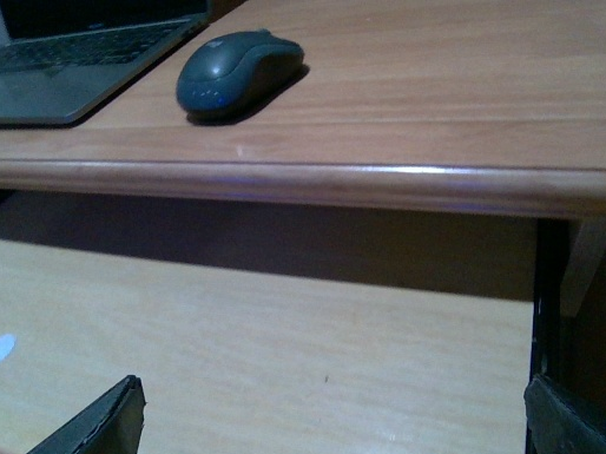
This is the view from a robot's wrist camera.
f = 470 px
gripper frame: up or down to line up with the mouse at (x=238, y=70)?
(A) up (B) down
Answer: A
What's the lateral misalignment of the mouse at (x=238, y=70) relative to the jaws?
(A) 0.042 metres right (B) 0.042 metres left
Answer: B
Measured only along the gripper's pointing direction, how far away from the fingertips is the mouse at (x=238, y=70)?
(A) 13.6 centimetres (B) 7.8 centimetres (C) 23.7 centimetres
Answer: C
